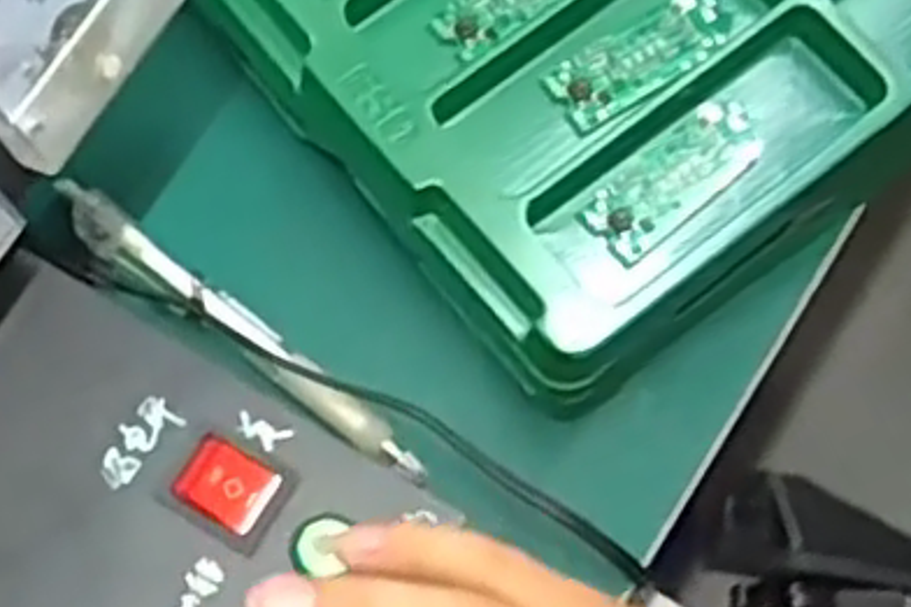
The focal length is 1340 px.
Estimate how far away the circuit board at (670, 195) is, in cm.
39.1
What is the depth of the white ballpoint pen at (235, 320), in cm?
41.2
